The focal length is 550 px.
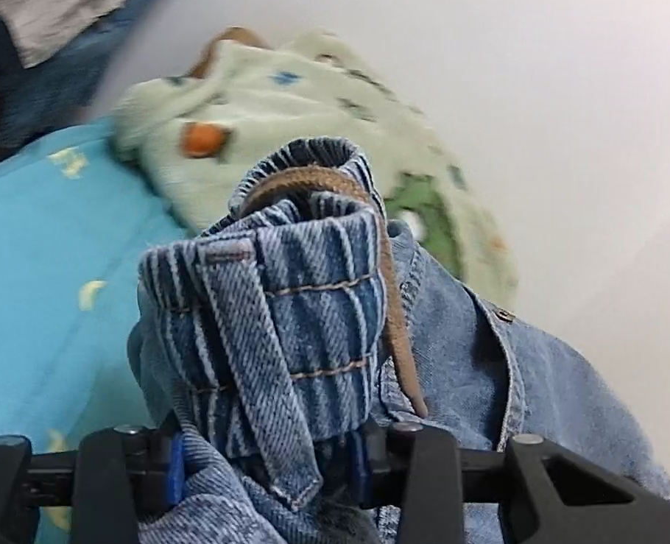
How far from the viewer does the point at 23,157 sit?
483 mm

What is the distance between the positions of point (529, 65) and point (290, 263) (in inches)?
45.59

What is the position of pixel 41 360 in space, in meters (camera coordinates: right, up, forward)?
(-0.185, -0.057, 0.310)

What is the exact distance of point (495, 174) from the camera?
1.179 metres

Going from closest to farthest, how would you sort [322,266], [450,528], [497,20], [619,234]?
[450,528], [322,266], [497,20], [619,234]

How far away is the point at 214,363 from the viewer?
115 millimetres

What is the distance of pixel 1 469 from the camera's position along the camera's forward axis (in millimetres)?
77

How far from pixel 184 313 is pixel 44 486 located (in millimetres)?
47

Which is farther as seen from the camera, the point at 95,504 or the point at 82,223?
the point at 82,223

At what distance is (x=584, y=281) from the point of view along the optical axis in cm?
128.5

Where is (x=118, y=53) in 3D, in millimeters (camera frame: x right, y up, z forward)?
(-461, 480, 1058)

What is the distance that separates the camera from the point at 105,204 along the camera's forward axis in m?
0.506

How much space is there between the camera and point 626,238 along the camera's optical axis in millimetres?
1240

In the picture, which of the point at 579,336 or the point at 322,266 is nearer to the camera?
the point at 322,266

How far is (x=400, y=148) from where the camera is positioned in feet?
2.475

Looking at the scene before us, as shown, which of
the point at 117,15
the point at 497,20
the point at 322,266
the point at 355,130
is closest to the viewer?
the point at 322,266

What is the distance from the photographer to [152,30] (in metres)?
1.044

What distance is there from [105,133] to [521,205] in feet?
3.046

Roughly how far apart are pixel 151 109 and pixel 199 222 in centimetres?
13.6

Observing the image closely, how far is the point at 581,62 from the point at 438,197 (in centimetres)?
63.5

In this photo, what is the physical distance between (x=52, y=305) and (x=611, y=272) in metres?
1.293

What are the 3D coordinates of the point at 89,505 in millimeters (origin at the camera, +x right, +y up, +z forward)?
(-36, -35, 71)
